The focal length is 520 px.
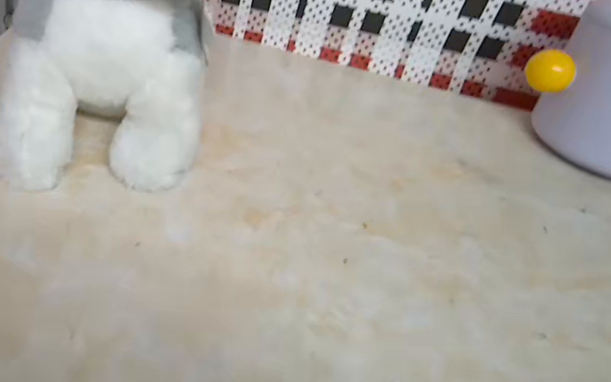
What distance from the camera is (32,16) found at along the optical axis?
254 millimetres

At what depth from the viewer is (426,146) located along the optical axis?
1.507 ft

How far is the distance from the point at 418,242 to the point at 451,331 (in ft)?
0.203

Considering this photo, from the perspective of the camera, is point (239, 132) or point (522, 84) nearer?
point (239, 132)

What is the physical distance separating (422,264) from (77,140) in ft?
0.747

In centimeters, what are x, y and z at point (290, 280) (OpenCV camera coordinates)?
(-1.2, 4.6, 30.9)

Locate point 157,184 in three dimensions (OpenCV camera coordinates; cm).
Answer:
(-9.1, -0.3, 31.8)

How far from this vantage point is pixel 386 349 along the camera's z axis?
0.298 m

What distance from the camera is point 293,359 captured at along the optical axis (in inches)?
10.77

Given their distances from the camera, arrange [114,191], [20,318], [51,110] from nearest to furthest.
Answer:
1. [20,318]
2. [51,110]
3. [114,191]

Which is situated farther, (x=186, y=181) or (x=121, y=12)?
(x=186, y=181)

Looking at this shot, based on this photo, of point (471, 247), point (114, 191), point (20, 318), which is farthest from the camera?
point (471, 247)

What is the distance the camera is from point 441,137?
1.565ft

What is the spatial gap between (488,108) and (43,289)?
42.5cm

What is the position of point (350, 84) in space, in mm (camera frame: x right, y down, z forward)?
(36, -92, 504)

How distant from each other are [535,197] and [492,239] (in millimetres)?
74

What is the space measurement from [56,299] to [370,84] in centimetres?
35.3

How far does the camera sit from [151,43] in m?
0.272

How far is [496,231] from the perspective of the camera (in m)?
0.402

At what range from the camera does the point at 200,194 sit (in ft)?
1.098

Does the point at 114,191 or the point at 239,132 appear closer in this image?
the point at 114,191

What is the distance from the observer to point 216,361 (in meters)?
0.256

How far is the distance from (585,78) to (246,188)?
0.901 feet
